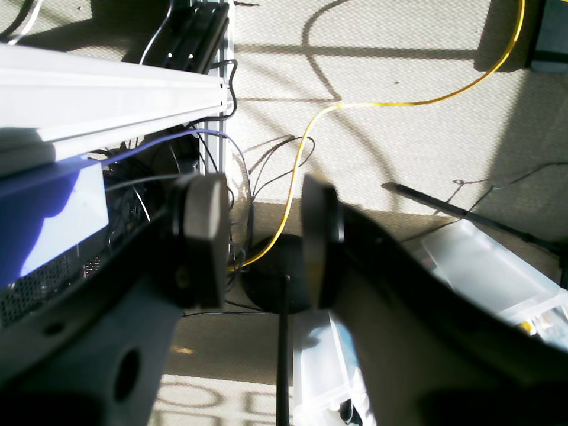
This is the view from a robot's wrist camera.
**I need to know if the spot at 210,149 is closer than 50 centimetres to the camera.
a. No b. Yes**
a

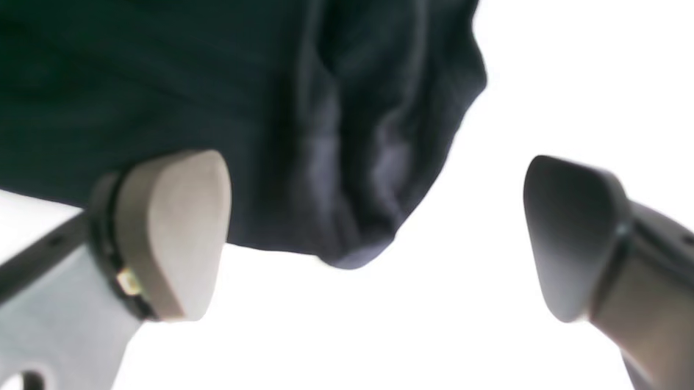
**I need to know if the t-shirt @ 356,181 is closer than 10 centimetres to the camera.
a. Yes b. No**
b

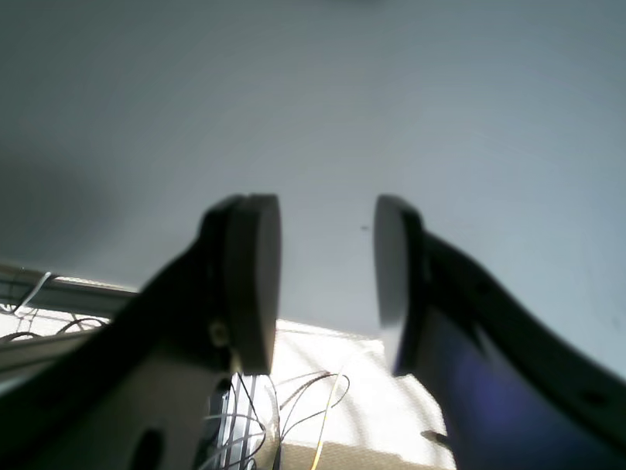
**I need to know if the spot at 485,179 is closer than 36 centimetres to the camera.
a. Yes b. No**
a

